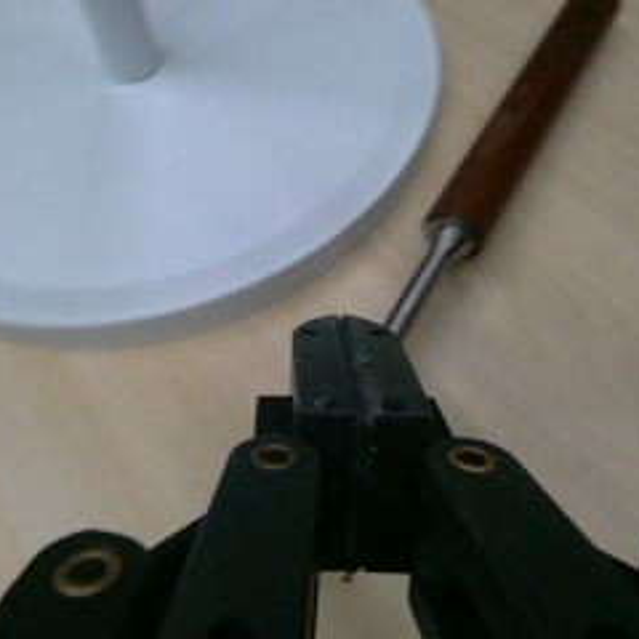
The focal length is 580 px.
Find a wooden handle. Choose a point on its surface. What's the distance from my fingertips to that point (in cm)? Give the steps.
Where the fingertips would meet: at (326, 363), depth ~ 11.2 cm
Wooden handle: at (520, 121), depth ~ 16.7 cm
Ahead = object depth - fingertip depth = 16.7 - 11.2 = 5.5 cm
Right of the fingertips ~ 6.1 cm
Down from the fingertips ~ -6.6 cm
Distance = sqrt(ahead**2 + right**2 + down**2) = sqrt(5.5**2 + 6.1**2 + (-6.6)**2) = 10.5 cm
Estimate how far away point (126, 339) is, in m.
0.156
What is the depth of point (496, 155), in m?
0.160
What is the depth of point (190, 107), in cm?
18.9
